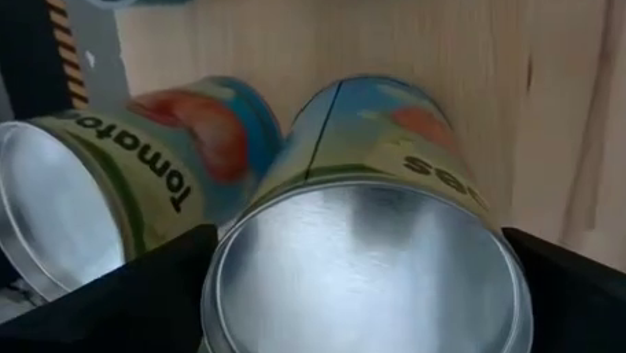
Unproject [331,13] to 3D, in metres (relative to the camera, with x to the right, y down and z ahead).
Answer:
(0.008, -0.066, 0.179)

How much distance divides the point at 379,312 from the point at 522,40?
4.40 inches

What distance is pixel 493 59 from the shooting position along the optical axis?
15.9cm

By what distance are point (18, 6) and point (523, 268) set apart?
6.942ft

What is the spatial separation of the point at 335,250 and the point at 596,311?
4.9 cm

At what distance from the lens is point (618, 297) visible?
6.9 cm

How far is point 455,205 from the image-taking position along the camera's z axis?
0.271 feet

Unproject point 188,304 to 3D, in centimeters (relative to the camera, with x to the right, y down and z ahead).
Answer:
(-2.4, 2.5, 8.7)

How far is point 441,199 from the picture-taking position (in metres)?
0.083

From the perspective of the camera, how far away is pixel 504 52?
0.514 ft

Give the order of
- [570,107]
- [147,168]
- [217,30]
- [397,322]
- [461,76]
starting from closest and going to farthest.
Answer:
[397,322] < [147,168] < [461,76] < [217,30] < [570,107]

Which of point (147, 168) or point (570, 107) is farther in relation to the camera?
point (570, 107)

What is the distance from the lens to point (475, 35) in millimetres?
158

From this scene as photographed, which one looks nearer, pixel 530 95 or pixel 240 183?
pixel 240 183

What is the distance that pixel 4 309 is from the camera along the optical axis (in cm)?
229.1

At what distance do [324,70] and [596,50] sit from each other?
187 mm

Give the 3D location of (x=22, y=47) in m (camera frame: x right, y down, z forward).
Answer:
(-1.154, -0.514, 1.788)

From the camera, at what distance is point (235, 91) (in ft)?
0.645

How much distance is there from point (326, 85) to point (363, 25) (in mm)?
29

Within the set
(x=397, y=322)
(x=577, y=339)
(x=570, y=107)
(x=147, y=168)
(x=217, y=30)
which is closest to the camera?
(x=577, y=339)

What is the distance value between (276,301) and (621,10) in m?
0.272

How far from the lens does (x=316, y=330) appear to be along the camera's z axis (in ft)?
0.337
